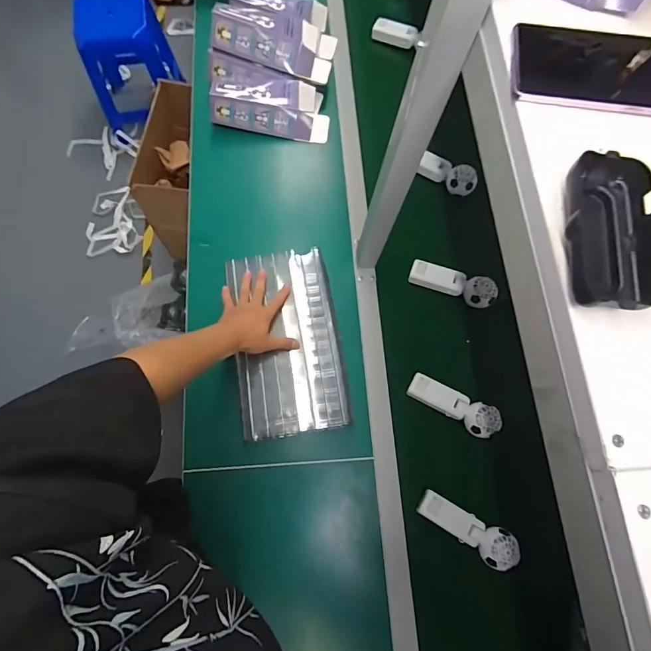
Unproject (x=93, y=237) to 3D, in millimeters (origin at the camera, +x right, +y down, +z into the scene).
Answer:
(-900, -339, 1501)

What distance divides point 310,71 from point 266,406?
2.458 feet

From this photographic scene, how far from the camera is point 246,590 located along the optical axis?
660 millimetres

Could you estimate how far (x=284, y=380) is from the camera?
2.207 feet

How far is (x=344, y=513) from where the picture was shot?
0.69 m

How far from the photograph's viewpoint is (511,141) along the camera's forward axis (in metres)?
0.33

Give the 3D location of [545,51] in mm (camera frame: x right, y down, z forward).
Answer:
(285, -355, 528)

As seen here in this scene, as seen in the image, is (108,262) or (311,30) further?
(108,262)

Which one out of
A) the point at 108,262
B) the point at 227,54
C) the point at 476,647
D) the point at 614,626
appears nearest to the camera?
the point at 614,626

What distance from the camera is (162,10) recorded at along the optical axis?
6.106 feet

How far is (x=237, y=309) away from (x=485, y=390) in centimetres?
47.2

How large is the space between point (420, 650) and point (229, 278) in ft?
2.30

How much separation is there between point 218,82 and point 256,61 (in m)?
0.10

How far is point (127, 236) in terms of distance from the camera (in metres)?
1.53

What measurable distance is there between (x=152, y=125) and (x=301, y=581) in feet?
3.91

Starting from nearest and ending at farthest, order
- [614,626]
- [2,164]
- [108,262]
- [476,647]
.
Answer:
[614,626]
[476,647]
[108,262]
[2,164]

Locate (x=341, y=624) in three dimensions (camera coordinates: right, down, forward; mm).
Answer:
(27, 506, 649)

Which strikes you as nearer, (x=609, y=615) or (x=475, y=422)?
(x=609, y=615)

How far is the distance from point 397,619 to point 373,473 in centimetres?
22.8

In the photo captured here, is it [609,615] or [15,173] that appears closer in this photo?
[609,615]

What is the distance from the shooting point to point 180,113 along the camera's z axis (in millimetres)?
1182

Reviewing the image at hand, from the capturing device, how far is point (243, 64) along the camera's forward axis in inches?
34.30

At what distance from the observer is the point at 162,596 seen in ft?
0.67
